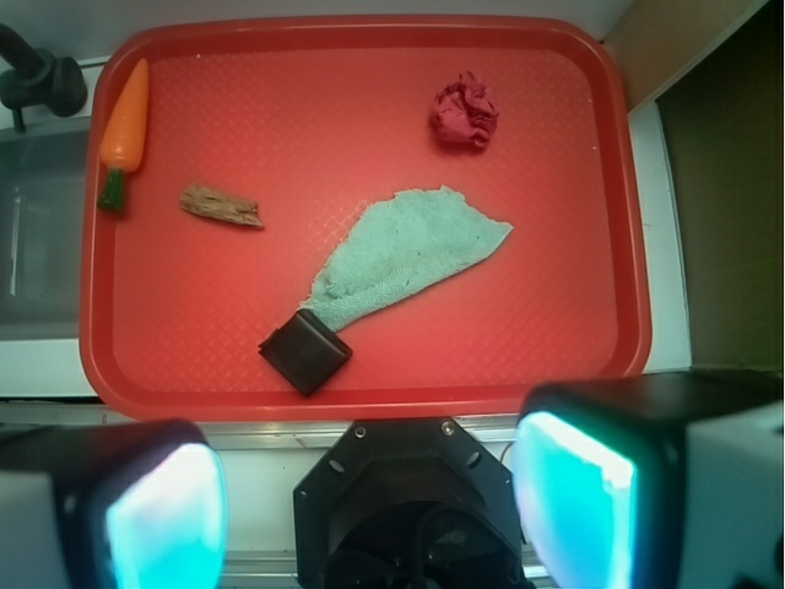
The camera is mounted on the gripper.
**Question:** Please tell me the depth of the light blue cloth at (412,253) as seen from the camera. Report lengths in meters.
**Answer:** 0.291 m

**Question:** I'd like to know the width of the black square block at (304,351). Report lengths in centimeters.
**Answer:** 4.7 cm

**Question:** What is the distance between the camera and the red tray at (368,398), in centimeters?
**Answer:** 28.2 cm

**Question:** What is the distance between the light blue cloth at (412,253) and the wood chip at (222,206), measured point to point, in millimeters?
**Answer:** 140 mm

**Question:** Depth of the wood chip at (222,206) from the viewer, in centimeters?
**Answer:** 28.6 cm

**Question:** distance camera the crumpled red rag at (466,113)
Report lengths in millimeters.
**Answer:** 286 mm

